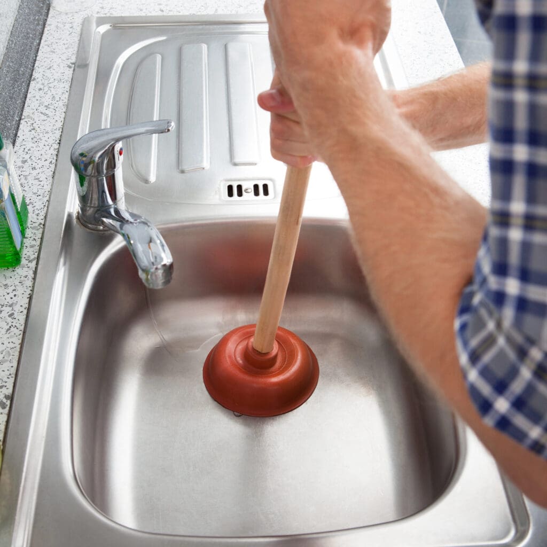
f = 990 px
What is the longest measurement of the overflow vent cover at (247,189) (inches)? 2.5 inches
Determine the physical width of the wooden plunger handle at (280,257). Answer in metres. 0.024 metres
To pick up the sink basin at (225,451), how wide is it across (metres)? 0.355 metres
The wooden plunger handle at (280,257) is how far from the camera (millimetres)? 1001 millimetres
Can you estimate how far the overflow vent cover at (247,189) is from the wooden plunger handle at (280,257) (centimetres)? 19.9 centimetres
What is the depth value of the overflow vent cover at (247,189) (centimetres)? 117.8 centimetres
